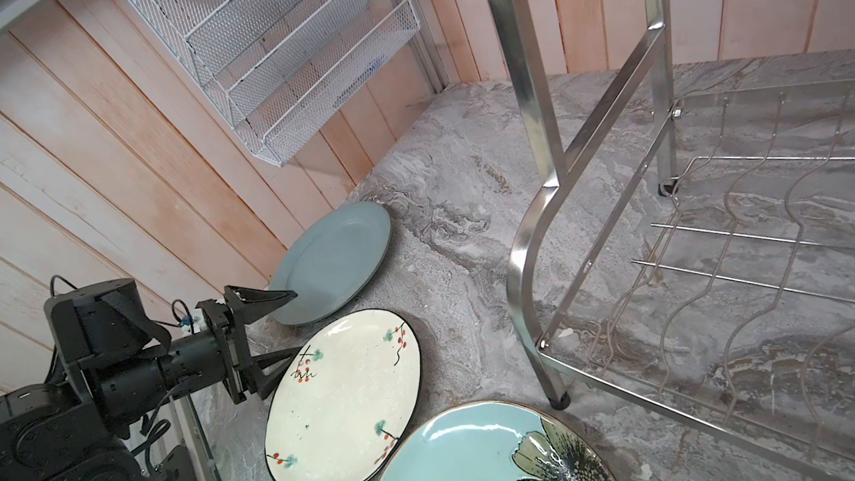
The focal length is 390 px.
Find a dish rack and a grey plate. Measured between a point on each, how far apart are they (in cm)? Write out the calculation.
Dish rack: pixel (273, 25), depth ≈ 56.1 cm
Grey plate: pixel (335, 256), depth ≈ 60.2 cm
Difference across the image ≈ 31.9 cm
Depth difference = 60.2 − 56.1 = 4.1 cm
Straight-line distance = √(difference across the image² + depth difference²) = √(31.9² + 4.1²) = 32.2 cm
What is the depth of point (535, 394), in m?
0.33
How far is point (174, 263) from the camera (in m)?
0.65
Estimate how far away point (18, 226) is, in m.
0.53
